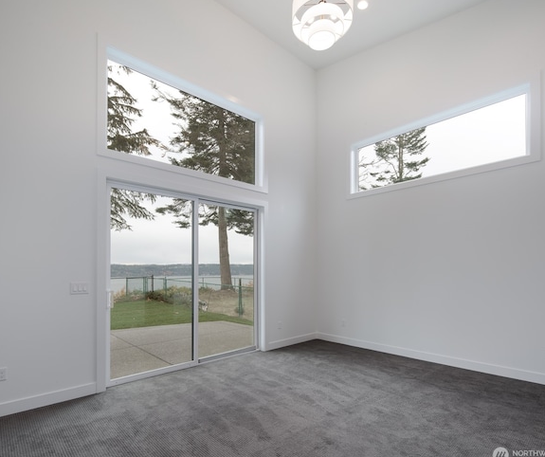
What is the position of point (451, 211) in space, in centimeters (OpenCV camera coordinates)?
(230, -22, 456)

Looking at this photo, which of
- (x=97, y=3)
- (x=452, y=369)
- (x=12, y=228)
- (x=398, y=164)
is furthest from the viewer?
(x=398, y=164)

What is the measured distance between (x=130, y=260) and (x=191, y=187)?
1127 mm

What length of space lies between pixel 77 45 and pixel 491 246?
16.4ft

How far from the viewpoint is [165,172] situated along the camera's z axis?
4106 mm

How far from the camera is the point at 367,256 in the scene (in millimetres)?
5393

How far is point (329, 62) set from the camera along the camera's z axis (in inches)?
234

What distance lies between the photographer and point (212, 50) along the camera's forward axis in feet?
15.2

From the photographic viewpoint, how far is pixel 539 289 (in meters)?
3.88

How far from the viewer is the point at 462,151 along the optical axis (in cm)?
459

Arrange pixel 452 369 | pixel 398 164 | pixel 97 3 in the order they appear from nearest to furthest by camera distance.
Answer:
pixel 97 3 → pixel 452 369 → pixel 398 164

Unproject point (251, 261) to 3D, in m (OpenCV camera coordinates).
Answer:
(-0.31, 0.48, 5.27)

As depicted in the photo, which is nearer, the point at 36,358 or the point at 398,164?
the point at 36,358

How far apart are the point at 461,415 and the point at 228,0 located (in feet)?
17.5

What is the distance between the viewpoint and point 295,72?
5.87 m

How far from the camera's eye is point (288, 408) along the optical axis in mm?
3150

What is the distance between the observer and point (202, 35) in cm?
450

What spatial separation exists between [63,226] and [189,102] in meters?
2.22

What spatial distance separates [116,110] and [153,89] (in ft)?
1.88

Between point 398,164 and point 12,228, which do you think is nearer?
point 12,228

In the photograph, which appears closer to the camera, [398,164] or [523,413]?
[523,413]

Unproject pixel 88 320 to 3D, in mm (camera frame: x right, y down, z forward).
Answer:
(-1772, 888, 3406)

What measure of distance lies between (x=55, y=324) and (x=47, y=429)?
86cm
